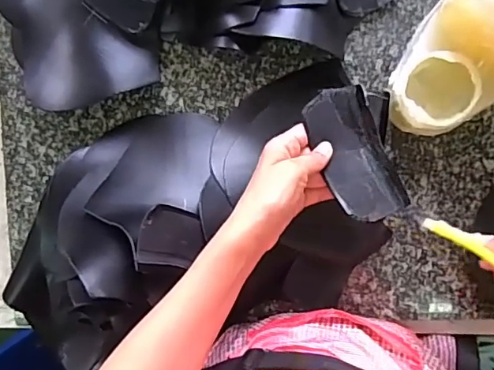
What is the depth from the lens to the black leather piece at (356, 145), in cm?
45.3
